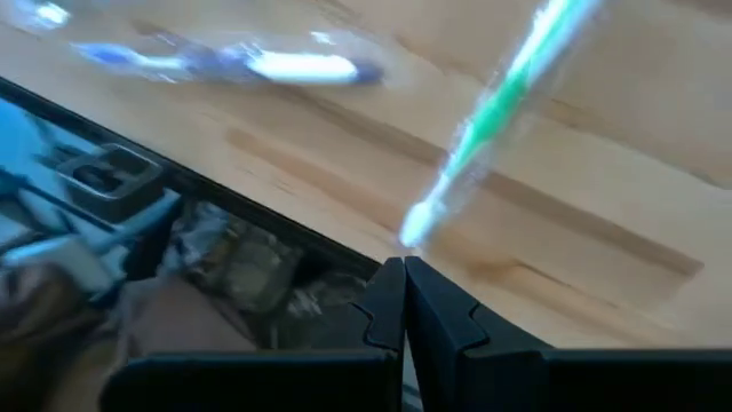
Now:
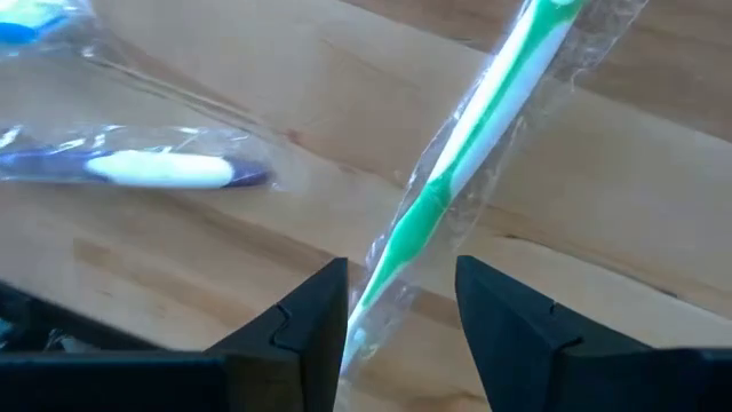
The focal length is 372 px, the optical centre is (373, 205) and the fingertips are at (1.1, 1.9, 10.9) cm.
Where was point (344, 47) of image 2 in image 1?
out of view
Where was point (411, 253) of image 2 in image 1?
[487, 137]
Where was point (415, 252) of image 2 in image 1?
[491, 136]
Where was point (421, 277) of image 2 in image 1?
[492, 157]
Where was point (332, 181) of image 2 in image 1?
[430, 78]
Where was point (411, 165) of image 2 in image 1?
[494, 61]
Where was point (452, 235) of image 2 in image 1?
[522, 122]
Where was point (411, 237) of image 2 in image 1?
[489, 123]
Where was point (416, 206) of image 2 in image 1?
[495, 98]
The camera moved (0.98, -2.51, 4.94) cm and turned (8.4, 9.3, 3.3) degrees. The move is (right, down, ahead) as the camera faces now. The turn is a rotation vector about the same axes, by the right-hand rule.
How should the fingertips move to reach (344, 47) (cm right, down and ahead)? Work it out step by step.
Match in image 1: out of view, so can't triangulate
Depth by eye ≈ 11.3 cm
Right of the camera = (x − centre x) × depth / focal length = (344 − 373) × 11.3 / 372 = -0.9 cm
Down from the camera = (y − centre y) × depth / focal length = (47 − 205) × 11.3 / 372 = -4.8 cm
Offset = (right, down, depth) − fingertips = (-0.9, -4.8, 11.3) − (1.1, 1.9, 10.9) = (-2.0, -6.7, 0.4) cm
Between the fingers? no
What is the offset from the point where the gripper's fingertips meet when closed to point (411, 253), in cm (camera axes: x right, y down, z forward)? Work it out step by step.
Match in image 1: (487, 137)
Lens distortion: small
Corrected for the turn = (487, 137) rotated by (-8.4, -9.3, -3.3) degrees = (420, 189)
Shift in y = 189 − 253 = -64 px
Pixels from centre = 189 − 205 = -16 px
Depth = (focal length × move down − pixels from centre × move ahead) / shift = (372 × (-2.51) − (-16) × 4.94) / (-64) = (-933.72 − (-79.04)) / (-64) = -854.68 / (-64) = 13.4 cm
Right of the camera = (x − centre x) × depth / focal length = (411 − 373) × 13.4 / 372 = 1.4 cm
Down from the camera = (y − centre y) × depth / focal length = (253 − 205) × 13.4 / 372 = 1.7 cm
Offset = (right, down, depth) − fingertips = (1.4, 1.7, 13.4) − (1.1, 1.9, 10.9) = (0.3, -0.2, 2.5) cm
Between the fingers? no
